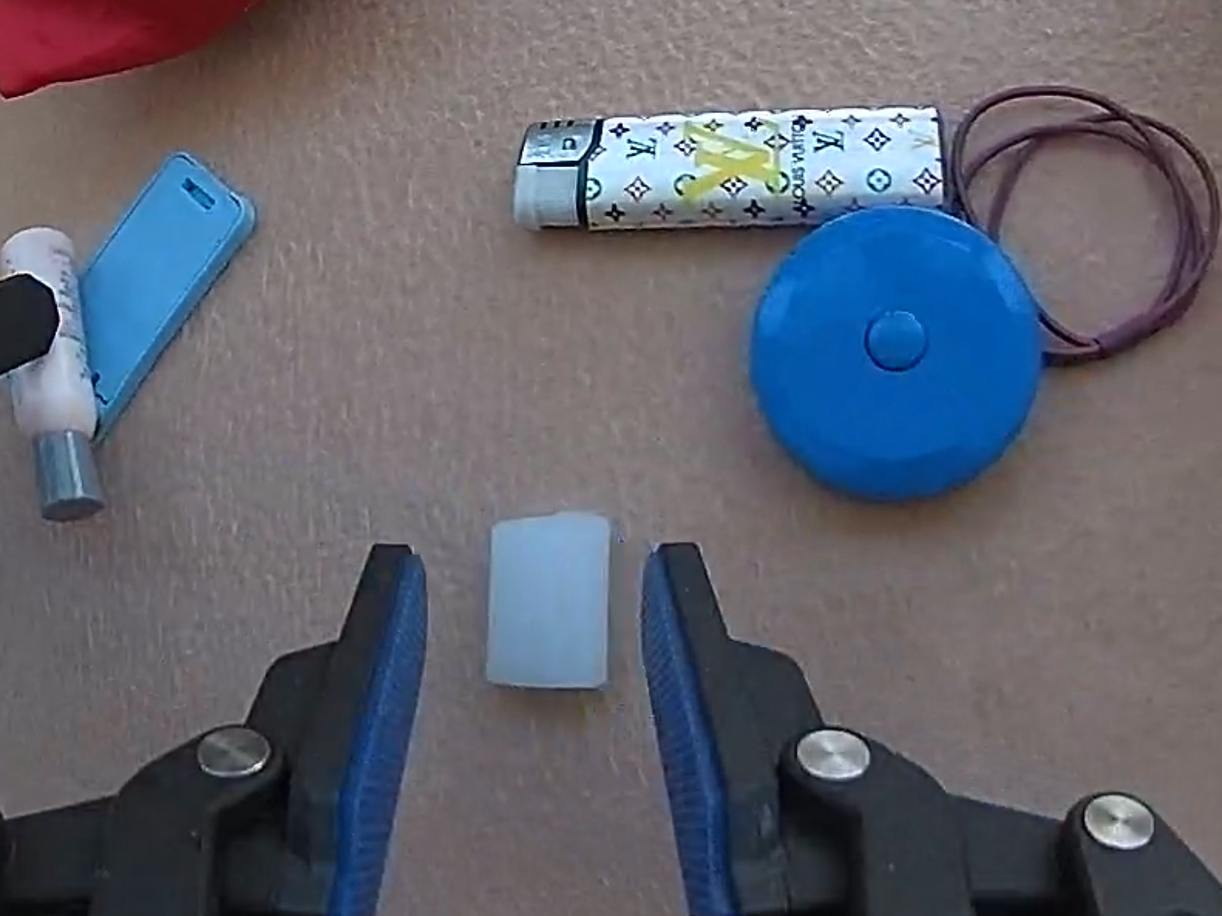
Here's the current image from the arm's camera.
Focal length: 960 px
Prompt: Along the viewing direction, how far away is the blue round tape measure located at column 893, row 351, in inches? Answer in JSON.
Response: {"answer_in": 5.8}

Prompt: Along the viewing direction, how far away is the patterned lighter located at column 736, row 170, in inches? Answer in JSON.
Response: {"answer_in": 6.6}

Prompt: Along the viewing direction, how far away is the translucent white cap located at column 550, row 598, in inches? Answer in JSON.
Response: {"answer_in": 6.4}

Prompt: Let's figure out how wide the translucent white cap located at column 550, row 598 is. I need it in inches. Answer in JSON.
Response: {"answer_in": 0.9}

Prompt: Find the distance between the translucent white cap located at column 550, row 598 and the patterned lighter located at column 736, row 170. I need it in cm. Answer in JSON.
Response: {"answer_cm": 8.3}

